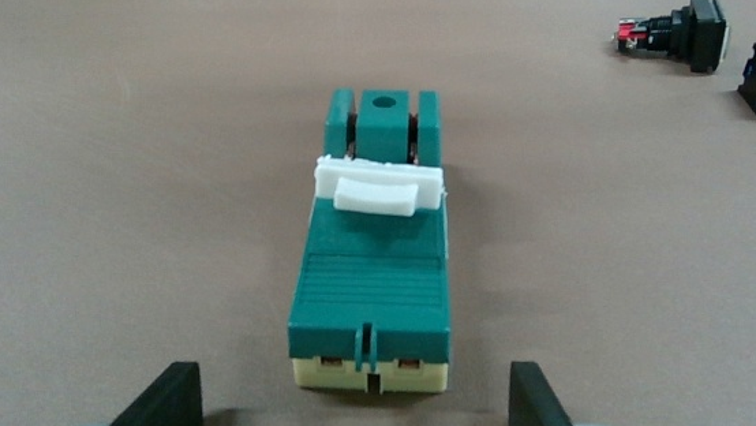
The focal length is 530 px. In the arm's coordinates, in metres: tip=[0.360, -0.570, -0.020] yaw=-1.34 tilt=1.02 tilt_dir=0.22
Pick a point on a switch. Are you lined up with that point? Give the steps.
Switch: pixel (370, 271)
Going straight down, the gripper lands at: (355, 394)
Error right in the image ≈ 0.005 m
Error up in the image ≈ 0.014 m
Image right, in the arm's axes = (cos(yaw), sin(yaw)) = (cos(-1.34), sin(-1.34)) = (0.229, -0.973)
Image up, in the arm's axes = (-sin(yaw), cos(yaw)) = (0.973, 0.229)
Move = error right · image right + error up · image up = 0.005 · (0.229, -0.973) + 0.014 · (0.973, 0.229) = (0.015, -0.002) m
Target = tip + move = (0.360, -0.570) + (0.015, -0.002) = (0.375, -0.572) m
Length of the move = √(0.015² + (-0.002)²) = 0.015 m
Lined up (within 0.02 m)? 0.015 < 0.02, so yes
